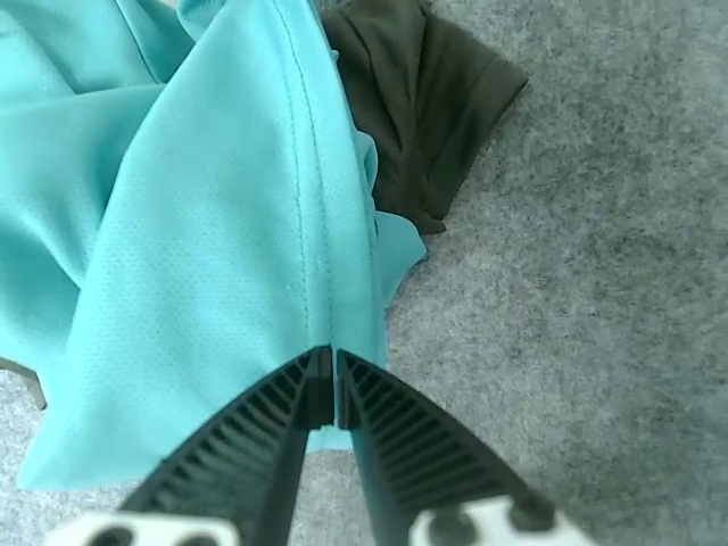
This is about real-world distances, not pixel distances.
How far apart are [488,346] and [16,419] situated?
261 mm

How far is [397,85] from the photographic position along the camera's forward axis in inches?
7.81

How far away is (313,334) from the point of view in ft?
0.431

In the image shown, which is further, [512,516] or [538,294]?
[538,294]

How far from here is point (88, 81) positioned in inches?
6.29

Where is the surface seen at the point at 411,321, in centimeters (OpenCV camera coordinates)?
(2.5, 2.4, 25.5)

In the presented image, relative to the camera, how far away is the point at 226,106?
143 mm

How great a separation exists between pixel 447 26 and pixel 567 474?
22.2 centimetres

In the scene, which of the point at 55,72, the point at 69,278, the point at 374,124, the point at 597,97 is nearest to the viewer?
the point at 69,278

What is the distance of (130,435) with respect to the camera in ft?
0.405

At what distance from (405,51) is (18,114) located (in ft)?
0.448

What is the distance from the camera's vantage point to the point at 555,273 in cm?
24.5

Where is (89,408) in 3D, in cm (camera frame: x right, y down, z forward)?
(-6.3, 3.1, 11.8)

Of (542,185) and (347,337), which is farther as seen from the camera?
(542,185)

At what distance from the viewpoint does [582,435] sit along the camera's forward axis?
253 mm

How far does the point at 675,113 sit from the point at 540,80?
0.061m

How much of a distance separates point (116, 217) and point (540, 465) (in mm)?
227

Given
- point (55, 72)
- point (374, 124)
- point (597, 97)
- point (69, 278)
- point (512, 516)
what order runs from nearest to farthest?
point (512, 516) < point (69, 278) < point (55, 72) < point (374, 124) < point (597, 97)

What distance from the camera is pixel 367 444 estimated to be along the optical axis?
3.64 inches

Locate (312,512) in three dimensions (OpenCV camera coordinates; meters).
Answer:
(-0.026, 0.127, 0.273)

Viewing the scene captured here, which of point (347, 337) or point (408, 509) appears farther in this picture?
point (347, 337)

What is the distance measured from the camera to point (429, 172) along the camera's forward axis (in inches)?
9.14
